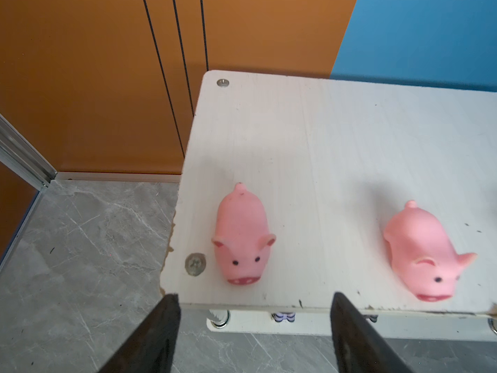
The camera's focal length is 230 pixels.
How far should the hand move laterally to line up with the small pink soft-looking pig near <426, 263>, in cm? A rough figure will do. Reply in plain English. The lateral shift required before the jaws line up with the small pink soft-looking pig near <426, 263> is 9cm to the right.
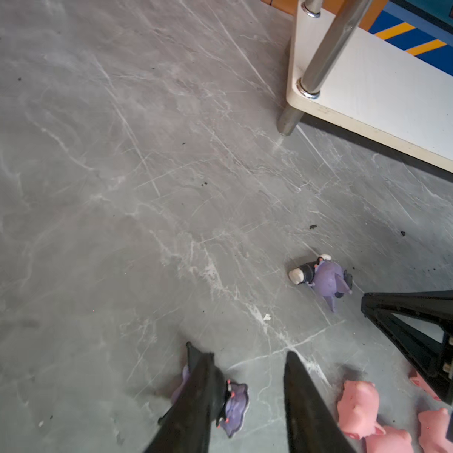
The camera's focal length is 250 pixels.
How far should the hand move laterally to line up with the pig near <433, 419>, in cm? A rough figure will do. Reply in plain English. The lateral shift required before the jaws line up with the pig near <433, 419> is 18cm to the right.
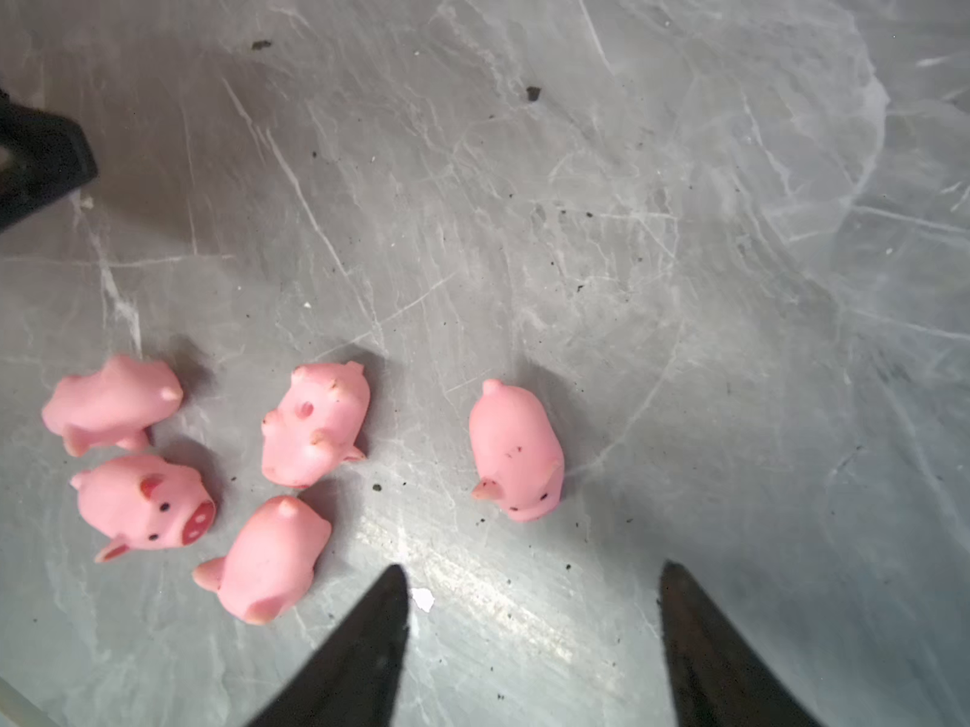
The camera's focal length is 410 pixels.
How far should the hand move laterally to line up with the pale pink pig near <144, 501>, in cm? A rough figure will do. Reply in plain English. The lateral shift required before the jaws line up with the pale pink pig near <144, 501> is 15cm to the left.
